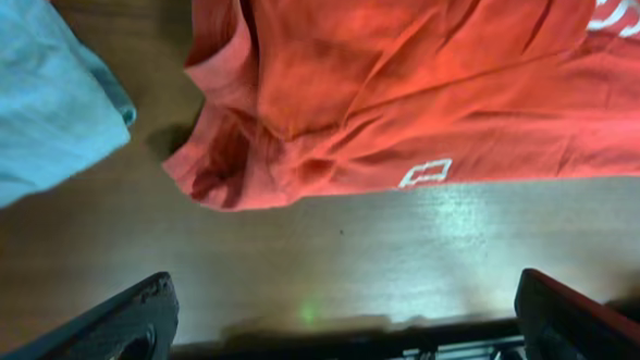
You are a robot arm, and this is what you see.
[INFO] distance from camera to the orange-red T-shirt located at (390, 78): 8.2 inches
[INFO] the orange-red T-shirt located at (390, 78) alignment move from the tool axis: Right: 1.0 inches, up: 1.0 inches
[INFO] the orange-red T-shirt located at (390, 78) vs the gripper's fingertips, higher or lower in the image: Higher
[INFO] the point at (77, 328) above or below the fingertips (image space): Below
